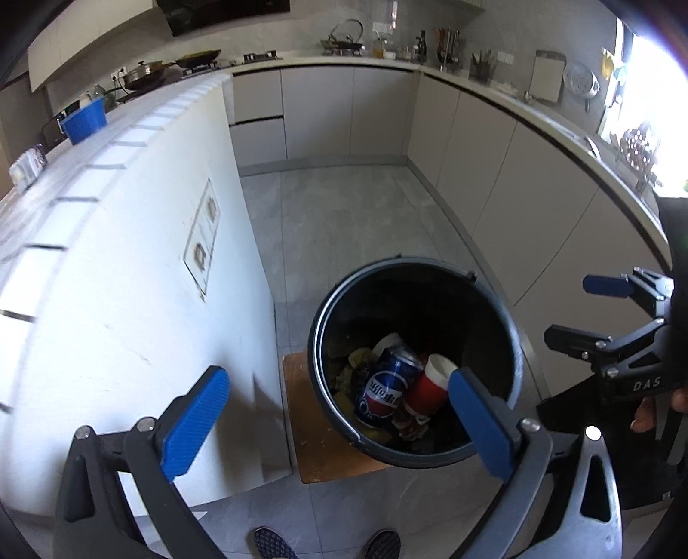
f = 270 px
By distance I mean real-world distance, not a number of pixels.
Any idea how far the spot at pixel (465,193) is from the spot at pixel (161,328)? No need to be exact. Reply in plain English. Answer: Roughly 1397 millimetres in a straight line.
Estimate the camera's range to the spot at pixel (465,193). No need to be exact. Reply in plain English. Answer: About 1177 millimetres from the camera.
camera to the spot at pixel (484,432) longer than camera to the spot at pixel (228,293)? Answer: No
